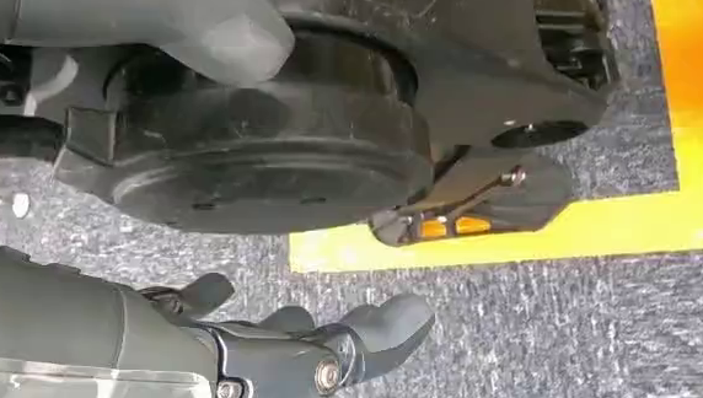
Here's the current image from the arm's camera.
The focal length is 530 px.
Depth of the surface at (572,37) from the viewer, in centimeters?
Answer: 23.4 cm.
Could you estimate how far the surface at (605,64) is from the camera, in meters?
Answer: It's 0.240 m away.
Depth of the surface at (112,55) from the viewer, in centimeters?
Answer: It's about 14.9 cm away.
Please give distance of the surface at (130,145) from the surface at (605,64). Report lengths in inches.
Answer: Straight line: 7.9 in.
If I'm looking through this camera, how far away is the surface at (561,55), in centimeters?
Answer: About 23.8 cm.
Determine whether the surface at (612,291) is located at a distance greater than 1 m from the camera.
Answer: no
